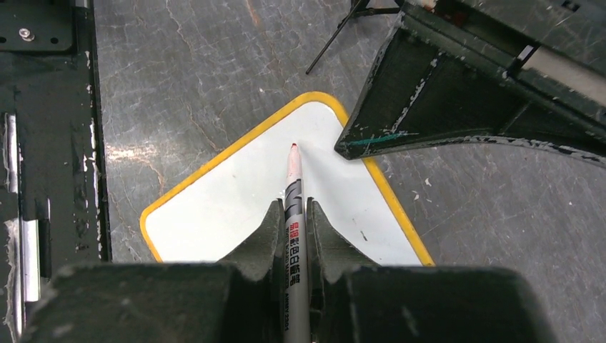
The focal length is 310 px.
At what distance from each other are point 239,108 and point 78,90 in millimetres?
154

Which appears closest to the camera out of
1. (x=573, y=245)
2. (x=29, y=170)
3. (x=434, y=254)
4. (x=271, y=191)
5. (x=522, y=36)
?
(x=522, y=36)

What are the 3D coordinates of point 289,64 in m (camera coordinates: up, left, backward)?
(0.125, 0.014, -0.357)

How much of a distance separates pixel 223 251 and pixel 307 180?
9.0 centimetres

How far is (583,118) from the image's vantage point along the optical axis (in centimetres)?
10.4

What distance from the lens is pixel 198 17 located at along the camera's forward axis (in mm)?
338

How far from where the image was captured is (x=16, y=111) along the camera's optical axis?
0.280m

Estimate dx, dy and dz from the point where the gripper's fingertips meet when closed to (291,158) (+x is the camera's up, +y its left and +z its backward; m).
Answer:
(0.025, 0.004, -0.029)

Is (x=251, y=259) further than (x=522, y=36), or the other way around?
(x=522, y=36)

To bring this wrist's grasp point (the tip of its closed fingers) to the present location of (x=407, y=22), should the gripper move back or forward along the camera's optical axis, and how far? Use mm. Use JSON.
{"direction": "back", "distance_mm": 26}

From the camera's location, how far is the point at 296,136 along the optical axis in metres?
0.196

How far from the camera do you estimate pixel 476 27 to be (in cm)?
11.1

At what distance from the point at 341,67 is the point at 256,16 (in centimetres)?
11.4

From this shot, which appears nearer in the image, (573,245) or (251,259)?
(251,259)

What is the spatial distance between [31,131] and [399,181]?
0.379 m

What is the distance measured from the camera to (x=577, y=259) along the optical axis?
42.1cm

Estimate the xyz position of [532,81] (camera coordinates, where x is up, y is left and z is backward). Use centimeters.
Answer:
(3.2, -7.9, -10.5)

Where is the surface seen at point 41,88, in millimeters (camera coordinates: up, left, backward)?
(80, 245, -288)

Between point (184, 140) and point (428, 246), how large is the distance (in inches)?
11.86

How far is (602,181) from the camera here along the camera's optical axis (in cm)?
45.5

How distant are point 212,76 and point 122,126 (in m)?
0.104

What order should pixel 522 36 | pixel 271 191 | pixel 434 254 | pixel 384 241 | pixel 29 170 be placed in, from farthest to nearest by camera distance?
pixel 434 254 → pixel 29 170 → pixel 271 191 → pixel 384 241 → pixel 522 36

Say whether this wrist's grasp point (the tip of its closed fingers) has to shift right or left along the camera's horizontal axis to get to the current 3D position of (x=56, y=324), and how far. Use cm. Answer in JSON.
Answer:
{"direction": "left", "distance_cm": 2.3}

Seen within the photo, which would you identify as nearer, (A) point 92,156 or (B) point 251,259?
(B) point 251,259

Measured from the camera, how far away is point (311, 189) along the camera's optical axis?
0.659ft

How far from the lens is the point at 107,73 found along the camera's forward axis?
0.307 meters

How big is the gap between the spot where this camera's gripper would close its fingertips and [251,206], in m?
0.079
